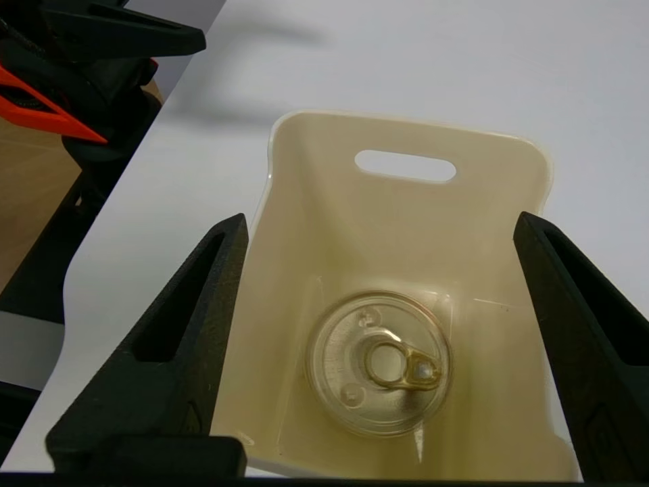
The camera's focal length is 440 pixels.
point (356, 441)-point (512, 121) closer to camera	point (356, 441)
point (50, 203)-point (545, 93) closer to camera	point (545, 93)
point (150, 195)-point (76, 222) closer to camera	point (150, 195)
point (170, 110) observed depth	341 millimeters
